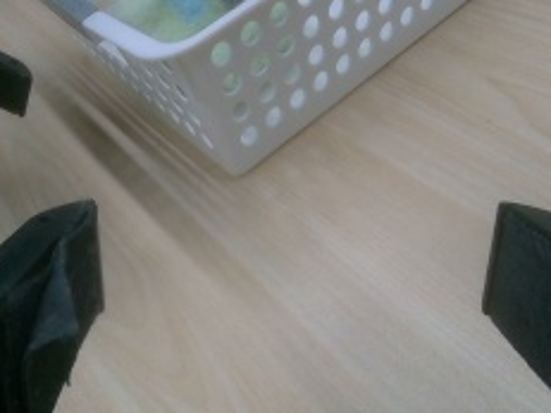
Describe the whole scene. A white plastic basket with round holes in its sides sits on a light wood-grain surface, with something pale green and blue inside it. Dark gripper fingers show at the left and right edges of the photo. The surface between the fingers is empty.
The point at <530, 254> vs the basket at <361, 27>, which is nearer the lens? the point at <530, 254>
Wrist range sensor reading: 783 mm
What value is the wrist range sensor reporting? 783 mm
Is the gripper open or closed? The gripper is open, with its fingers spread wide apart.
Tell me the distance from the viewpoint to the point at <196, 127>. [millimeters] 239 mm
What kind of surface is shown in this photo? It is a smooth, light-coloured surface with a wood-grain look.
